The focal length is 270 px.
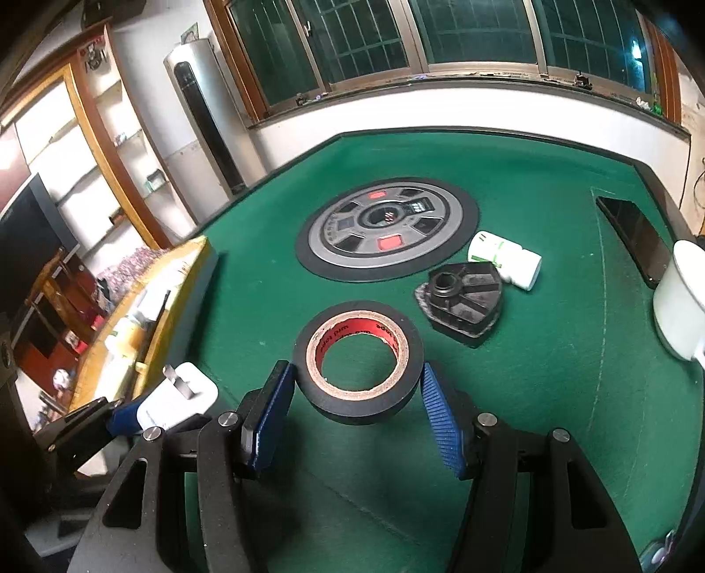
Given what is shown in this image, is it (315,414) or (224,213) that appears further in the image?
(224,213)

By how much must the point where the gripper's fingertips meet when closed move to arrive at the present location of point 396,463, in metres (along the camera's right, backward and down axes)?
(0.025, -0.011, 0.060)

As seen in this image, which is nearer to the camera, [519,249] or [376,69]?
[519,249]

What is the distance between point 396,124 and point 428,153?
3.255 ft

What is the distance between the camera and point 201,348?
257 millimetres

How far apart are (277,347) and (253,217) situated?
1.060ft

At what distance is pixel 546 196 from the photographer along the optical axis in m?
0.272

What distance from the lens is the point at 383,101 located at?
113.7cm

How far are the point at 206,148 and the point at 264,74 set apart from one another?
71.4 centimetres

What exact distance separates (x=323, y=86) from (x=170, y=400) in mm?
1824

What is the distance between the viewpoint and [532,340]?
0.164m

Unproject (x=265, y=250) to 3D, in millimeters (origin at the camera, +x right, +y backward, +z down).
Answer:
(-120, -355, -69)

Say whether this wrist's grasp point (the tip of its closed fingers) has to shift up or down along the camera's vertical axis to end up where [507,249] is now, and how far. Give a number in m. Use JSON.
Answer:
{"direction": "up", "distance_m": 0.077}

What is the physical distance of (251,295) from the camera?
0.294 meters

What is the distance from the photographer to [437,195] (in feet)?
1.085

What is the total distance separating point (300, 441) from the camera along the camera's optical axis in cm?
16.5

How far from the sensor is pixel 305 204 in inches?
16.75

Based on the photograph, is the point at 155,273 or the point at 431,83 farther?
the point at 431,83

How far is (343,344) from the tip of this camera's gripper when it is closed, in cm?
8.4

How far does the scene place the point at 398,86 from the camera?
3.362 feet

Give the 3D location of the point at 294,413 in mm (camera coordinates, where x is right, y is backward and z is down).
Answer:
(-43, -181, 81)

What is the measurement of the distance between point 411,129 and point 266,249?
510 millimetres

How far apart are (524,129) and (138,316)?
1.411m

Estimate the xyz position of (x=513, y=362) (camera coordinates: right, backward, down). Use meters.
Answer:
(0.109, -0.160, 0.042)

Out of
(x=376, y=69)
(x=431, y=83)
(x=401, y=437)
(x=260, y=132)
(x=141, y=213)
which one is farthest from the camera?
(x=260, y=132)

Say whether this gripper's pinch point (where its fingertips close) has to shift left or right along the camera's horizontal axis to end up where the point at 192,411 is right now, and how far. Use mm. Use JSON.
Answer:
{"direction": "left", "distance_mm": 75}

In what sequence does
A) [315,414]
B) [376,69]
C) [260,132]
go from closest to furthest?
[315,414] → [376,69] → [260,132]
